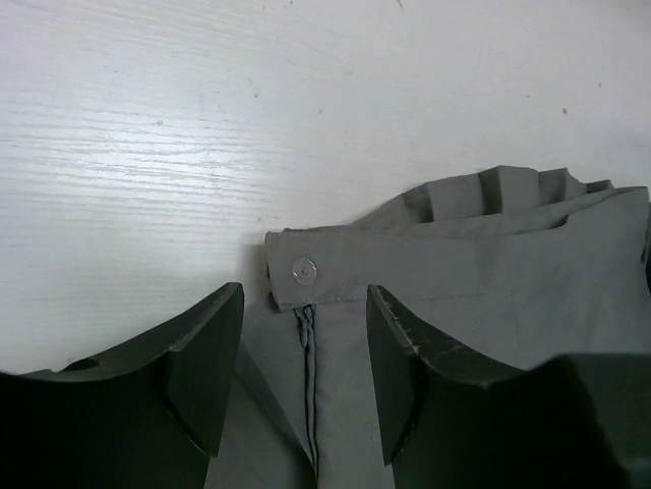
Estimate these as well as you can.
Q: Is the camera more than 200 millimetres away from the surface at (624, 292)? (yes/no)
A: yes
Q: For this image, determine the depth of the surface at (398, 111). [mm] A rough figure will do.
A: around 279 millimetres
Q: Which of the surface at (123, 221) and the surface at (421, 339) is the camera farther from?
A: the surface at (123, 221)
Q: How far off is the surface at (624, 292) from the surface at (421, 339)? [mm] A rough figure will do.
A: around 366 millimetres
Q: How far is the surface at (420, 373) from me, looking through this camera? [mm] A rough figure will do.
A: around 70 millimetres
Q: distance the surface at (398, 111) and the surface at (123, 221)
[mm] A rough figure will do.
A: around 192 millimetres
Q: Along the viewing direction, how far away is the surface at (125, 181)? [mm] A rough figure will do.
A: around 196 millimetres
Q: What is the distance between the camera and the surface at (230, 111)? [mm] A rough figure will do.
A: around 222 millimetres
